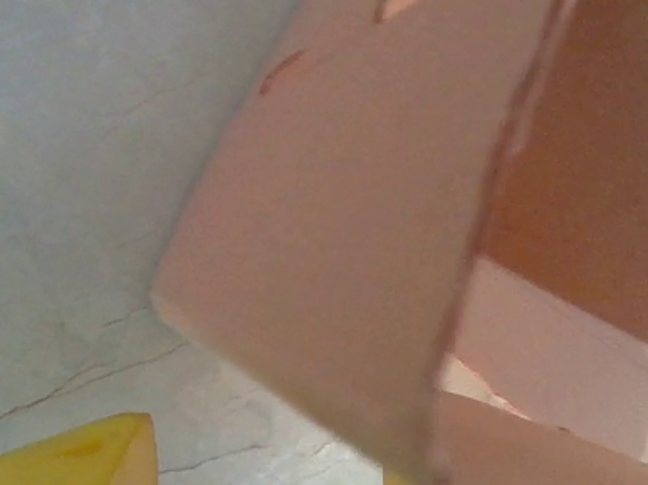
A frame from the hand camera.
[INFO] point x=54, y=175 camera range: 12.3 cm
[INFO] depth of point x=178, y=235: 12.9 cm
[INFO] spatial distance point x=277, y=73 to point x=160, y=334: 5.9 cm
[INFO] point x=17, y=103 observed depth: 11.9 cm
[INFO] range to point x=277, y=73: 13.4 cm
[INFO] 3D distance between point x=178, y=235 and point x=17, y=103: 4.0 cm
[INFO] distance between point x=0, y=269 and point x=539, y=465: 9.7 cm
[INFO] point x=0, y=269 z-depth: 12.0 cm
